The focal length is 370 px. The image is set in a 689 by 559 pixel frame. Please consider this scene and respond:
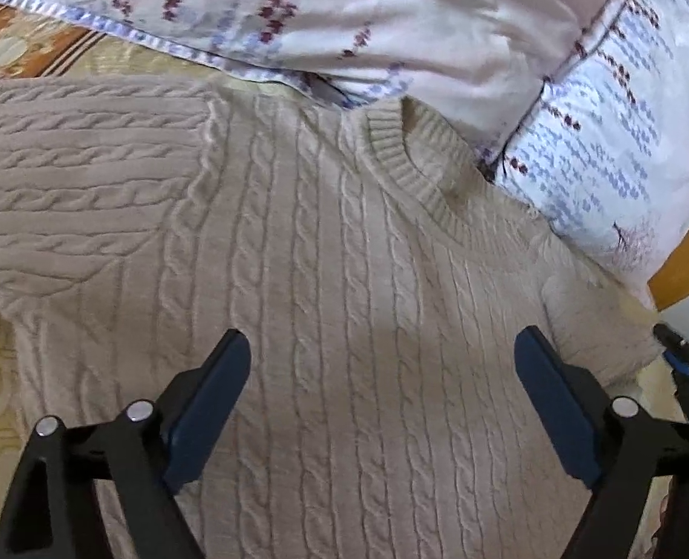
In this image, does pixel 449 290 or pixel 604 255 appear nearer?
pixel 449 290

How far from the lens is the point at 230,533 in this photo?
107 millimetres

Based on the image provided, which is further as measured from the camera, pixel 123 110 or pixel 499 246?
pixel 499 246

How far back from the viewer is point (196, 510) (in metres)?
0.105

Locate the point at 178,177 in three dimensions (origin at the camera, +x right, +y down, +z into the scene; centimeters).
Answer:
(-7.8, -4.5, 15.6)

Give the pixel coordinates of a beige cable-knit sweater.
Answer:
[339, 301]

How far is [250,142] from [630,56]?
0.360 m

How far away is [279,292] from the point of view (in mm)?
164

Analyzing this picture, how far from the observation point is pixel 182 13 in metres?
0.165

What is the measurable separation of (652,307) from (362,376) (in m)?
0.671

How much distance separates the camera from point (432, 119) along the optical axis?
240 mm

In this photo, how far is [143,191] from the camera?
0.476 ft

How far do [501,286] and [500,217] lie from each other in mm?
80

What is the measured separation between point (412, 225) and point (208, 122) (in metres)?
0.140

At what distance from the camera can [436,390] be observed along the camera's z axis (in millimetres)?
187

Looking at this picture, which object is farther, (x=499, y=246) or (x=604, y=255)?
(x=604, y=255)

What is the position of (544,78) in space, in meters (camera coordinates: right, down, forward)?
(0.184, -0.185, 0.272)

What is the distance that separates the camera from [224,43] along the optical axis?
19.1 cm
